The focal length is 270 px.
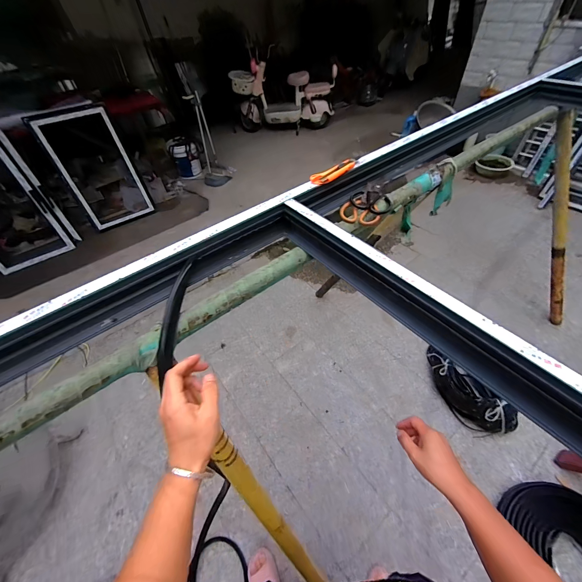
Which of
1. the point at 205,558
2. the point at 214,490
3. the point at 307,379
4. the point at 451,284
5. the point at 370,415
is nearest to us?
the point at 205,558

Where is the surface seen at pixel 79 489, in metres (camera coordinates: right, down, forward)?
(-0.945, 0.888, 1.229)

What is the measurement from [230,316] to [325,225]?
4.449ft

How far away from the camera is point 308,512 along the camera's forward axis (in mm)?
1194

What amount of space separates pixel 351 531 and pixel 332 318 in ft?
3.491

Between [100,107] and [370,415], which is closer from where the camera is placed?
[370,415]

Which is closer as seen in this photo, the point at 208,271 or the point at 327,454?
the point at 208,271

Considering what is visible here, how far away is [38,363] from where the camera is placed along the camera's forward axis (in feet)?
1.742

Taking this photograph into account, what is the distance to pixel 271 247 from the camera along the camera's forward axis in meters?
2.308

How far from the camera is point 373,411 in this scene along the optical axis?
1437 millimetres

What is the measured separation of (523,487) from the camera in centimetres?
112.9

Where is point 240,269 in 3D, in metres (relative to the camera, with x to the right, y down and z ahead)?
(-0.404, -0.174, 2.189)

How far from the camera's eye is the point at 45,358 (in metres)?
0.537

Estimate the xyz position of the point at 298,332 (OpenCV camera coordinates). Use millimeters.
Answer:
(50, 268, 1780)

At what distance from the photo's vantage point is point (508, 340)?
0.383 m

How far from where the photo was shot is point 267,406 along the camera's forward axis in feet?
4.815

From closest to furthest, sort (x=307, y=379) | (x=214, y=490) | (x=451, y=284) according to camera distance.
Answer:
(x=214, y=490) → (x=307, y=379) → (x=451, y=284)

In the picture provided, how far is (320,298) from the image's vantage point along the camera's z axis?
1915 mm

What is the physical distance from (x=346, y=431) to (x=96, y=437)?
50.55 inches

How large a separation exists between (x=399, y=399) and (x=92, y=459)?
5.258 ft

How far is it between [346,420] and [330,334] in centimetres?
52.2

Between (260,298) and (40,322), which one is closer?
(40,322)

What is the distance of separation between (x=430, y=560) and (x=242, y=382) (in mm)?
1094
